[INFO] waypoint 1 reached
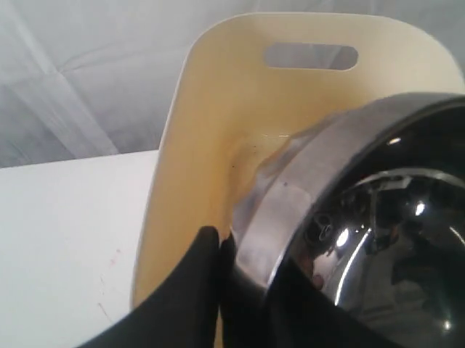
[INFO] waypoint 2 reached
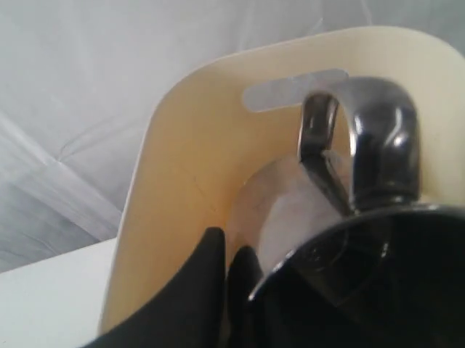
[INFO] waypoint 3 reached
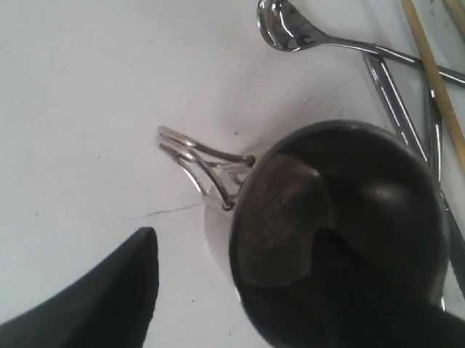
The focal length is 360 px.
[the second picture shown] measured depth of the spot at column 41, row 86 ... 30 cm
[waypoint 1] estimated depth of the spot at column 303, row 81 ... 31 cm
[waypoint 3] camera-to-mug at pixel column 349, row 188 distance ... 17 cm
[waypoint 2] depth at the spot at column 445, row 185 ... 20 cm
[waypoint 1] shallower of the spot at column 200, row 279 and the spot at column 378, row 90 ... the spot at column 200, row 279
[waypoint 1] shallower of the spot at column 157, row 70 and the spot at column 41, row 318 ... the spot at column 41, row 318
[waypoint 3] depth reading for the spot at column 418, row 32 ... 22 cm
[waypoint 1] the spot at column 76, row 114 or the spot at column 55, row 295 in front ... the spot at column 55, row 295
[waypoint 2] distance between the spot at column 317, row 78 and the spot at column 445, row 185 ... 10 cm
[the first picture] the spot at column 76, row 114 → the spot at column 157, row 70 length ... 12 cm
